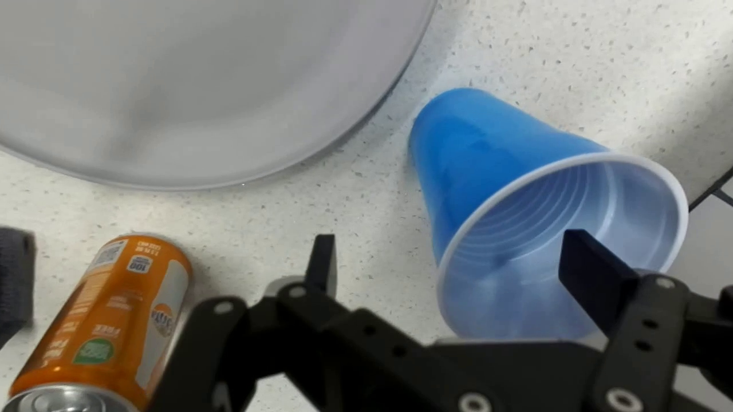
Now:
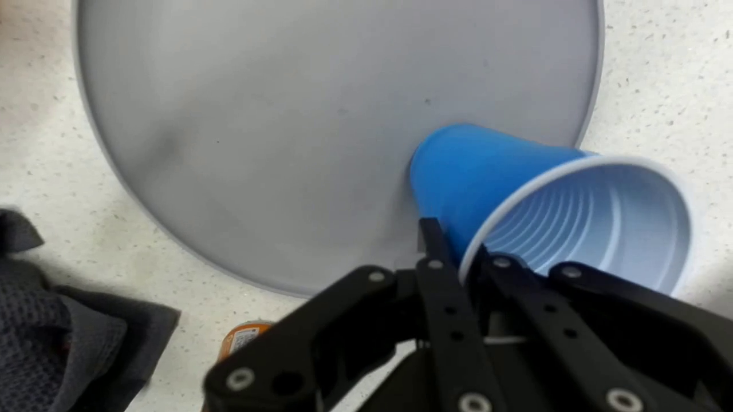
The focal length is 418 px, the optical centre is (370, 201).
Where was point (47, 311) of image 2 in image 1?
out of view
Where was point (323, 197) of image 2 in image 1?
[146, 51]
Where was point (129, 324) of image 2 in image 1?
out of view
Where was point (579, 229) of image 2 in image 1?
moved
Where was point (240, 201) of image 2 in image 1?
[39, 69]
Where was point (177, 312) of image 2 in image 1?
[28, 234]
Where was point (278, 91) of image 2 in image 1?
out of view
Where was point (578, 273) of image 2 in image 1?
on the gripper
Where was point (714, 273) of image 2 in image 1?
[676, 105]
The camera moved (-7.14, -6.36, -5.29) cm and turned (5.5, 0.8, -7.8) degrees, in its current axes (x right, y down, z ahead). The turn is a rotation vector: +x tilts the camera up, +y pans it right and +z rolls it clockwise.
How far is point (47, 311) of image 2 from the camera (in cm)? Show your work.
Match in image 1: out of view, so can't triangulate
Estimated depth ~ 24.5 cm
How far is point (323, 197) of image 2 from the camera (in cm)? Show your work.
Match in image 1: (146, 51)
Lens distortion: small
With the camera's turn undone = (146, 51) rotated by (-5.5, -0.8, 7.8) degrees = (165, 66)
Shift in x = 165 - 323 = -158 px
Pixels from centre = 165 - 370 = -205 px
Depth = (focal length * move right - pixels from centre * move ahead) / shift = (418 * (-7.14) - (-205) * (-5.29)) / (-158) = (-2984.52 - 1084.45) / (-158) = -4068.97 / (-158) = 25.8 cm
